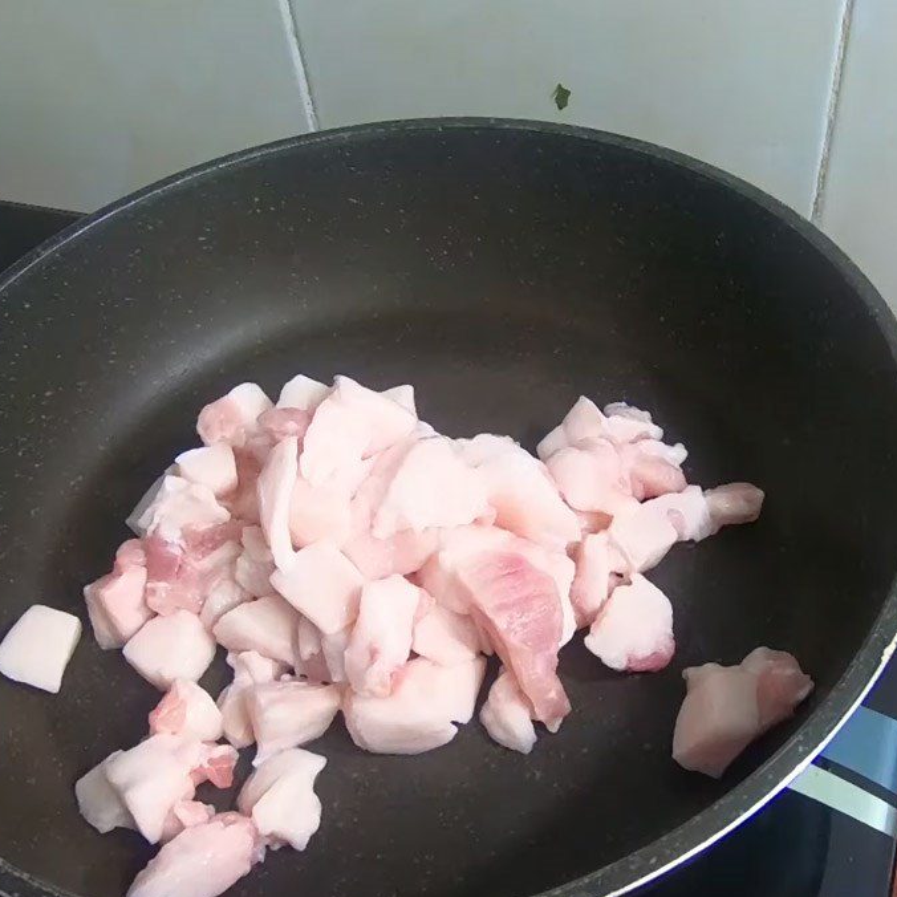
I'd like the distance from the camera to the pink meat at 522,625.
42.2 cm
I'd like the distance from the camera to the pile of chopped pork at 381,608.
42.9 cm
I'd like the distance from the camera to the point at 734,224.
46.2 cm
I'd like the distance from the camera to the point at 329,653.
43.4 cm
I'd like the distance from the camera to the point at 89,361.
50.3 cm
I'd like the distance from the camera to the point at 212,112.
53.7 cm
